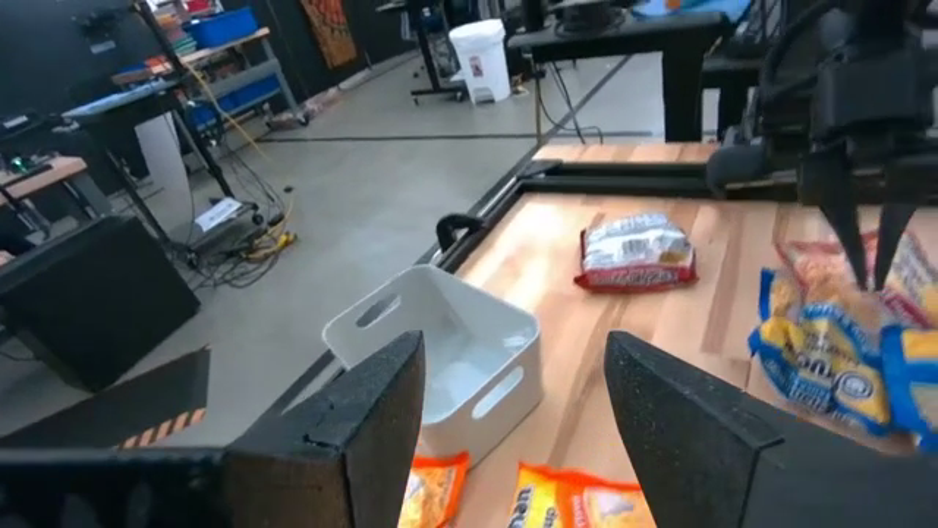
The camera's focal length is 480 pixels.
Q1. Can you say whether the orange Maruchan packet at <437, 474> must move left to come in line with the gripper, which is not moving?
a: Yes
b: No
A1. b

Q2. in the photo, does the orange Maruchan packet have to go down or up to get to the bin at <484, 390>?
a: up
b: down
A2. a

